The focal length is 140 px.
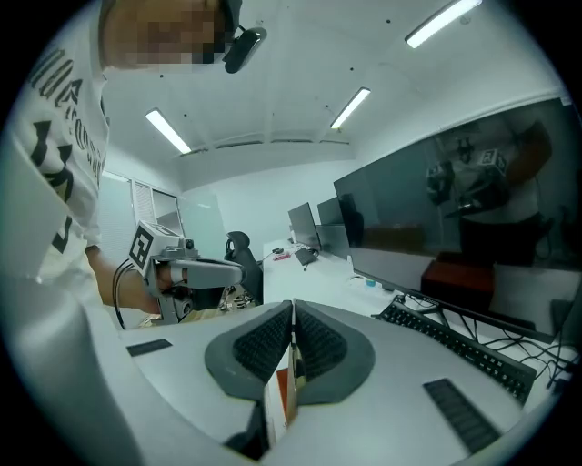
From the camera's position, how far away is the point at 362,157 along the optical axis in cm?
371.8

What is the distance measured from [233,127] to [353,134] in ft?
11.65

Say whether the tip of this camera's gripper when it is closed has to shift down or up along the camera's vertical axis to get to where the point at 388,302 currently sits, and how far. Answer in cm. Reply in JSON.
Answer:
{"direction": "down", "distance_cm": 18.6}

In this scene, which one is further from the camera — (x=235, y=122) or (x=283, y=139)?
(x=283, y=139)

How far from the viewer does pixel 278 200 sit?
339.3cm

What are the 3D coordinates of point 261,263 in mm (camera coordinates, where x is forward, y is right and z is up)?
(3206, -751, -737)

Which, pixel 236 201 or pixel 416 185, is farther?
pixel 236 201

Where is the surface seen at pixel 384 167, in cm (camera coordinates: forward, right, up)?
(27.4, 21.8, 15.7)

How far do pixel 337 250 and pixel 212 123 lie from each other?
3.51 meters

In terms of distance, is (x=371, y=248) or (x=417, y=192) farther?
(x=371, y=248)

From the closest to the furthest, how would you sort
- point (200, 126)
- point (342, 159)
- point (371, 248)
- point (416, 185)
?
point (416, 185)
point (371, 248)
point (200, 126)
point (342, 159)

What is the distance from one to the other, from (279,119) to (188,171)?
2.61 metres

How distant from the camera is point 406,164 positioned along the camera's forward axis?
0.719ft

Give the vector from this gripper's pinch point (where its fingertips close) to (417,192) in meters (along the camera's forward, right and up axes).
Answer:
(0.112, 0.264, 0.136)

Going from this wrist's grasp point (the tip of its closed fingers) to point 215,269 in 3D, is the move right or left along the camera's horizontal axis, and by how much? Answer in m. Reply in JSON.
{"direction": "left", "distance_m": 0.094}

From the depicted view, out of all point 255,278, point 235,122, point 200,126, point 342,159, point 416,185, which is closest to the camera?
point 416,185

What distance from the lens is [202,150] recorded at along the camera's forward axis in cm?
292.5

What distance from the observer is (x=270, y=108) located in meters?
2.15

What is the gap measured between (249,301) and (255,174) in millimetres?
2885

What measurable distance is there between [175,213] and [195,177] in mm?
1022

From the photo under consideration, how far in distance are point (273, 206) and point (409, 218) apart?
3.26 meters

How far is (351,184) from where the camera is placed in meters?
0.40

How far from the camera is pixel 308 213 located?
0.99m

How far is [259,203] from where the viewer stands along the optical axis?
3293 millimetres

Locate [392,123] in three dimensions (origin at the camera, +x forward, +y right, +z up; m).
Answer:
(2.338, 2.393, 2.631)

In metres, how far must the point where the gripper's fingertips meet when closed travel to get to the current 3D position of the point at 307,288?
0.65

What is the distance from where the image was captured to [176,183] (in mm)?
2643
